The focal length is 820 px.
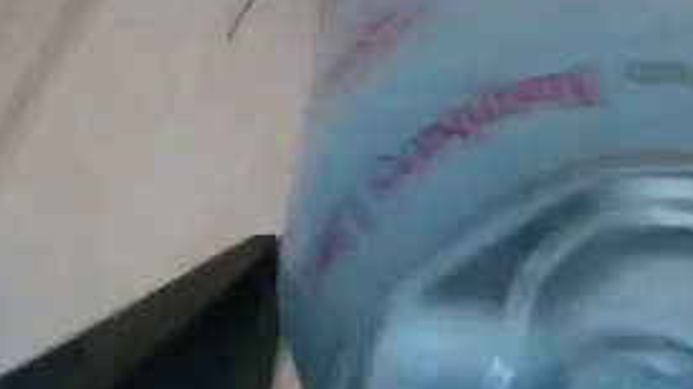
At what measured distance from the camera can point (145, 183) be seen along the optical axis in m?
0.187

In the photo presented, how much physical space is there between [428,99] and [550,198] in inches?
0.78

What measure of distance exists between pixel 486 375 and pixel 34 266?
14.3 cm

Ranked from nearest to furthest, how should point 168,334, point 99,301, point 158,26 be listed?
point 168,334 → point 158,26 → point 99,301

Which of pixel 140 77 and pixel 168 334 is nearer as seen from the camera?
pixel 168 334

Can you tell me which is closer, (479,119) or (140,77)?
(479,119)

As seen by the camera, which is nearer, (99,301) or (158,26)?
(158,26)

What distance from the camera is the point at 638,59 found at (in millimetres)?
81

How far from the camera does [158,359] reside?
0.077m

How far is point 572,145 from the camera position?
0.243ft

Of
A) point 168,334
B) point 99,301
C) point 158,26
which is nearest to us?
point 168,334

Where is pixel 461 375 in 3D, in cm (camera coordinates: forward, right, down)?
(8.3, 1.2, 1.8)

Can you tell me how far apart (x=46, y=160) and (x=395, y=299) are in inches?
5.04

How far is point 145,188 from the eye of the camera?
0.617 feet

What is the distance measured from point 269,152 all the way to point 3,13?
58 millimetres

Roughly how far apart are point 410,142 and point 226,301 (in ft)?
0.084

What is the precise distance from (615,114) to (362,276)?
2.9cm

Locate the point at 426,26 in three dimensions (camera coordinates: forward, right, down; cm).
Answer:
(9.8, 1.0, -2.0)

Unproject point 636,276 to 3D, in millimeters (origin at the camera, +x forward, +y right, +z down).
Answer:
(79, 29, 8)

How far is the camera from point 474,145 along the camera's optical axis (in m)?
0.079

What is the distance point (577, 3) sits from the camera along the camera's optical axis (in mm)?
91

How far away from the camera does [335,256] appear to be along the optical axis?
0.084 meters

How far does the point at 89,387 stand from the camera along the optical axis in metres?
0.071
